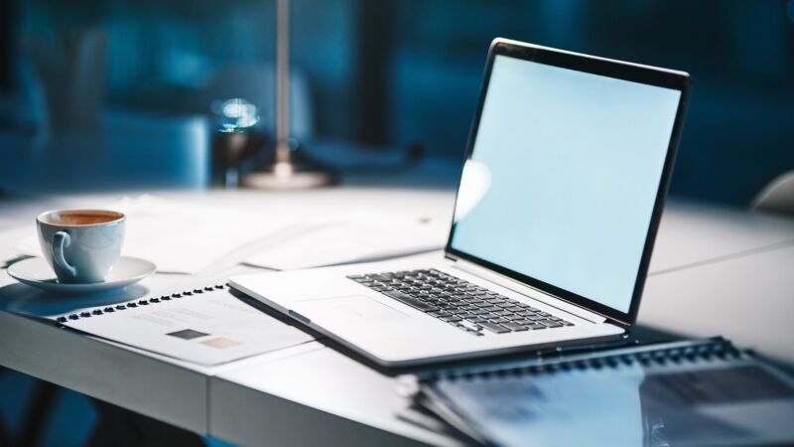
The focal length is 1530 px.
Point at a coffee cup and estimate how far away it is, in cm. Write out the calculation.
Location: (80, 242)
Edge pixels: (39, 241), (120, 243)
Size in the image = √((120 − 39)² + (243 − 241)²) = 81 px
Physical size ≈ 8.1 cm
Depth = focal length × physical size / size in the image = 1530 × 8.1 / 81 = 153.0 cm
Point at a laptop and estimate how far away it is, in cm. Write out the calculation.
Location: (520, 222)
Edge pixels: (353, 349), (687, 82)
Size in the image = √((687 − 353)² + (349 − 82)²) = 428 px
Physical size ≈ 42.6 cm
Depth = focal length × physical size / size in the image = 1530 × 42.6 / 428 = 152.3 cm
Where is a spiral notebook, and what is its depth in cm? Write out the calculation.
Location: (188, 326)
Edge pixels: (55, 318), (311, 338)
Size in the image = √((311 − 55)² + (338 − 318)²) = 257 px
Physical size ≈ 23.9 cm
Depth = focal length × physical size / size in the image = 1530 × 23.9 / 257 = 142.3 cm
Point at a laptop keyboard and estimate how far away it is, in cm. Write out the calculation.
Location: (459, 301)
Edge pixels: (347, 277), (572, 325)
Size in the image = √((572 − 347)² + (325 − 277)²) = 230 px
Physical size ≈ 22.3 cm
Depth = focal length × physical size / size in the image = 1530 × 22.3 / 230 = 148.3 cm
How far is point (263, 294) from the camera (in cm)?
149.4
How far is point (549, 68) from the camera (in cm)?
161.6
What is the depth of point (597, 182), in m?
1.527
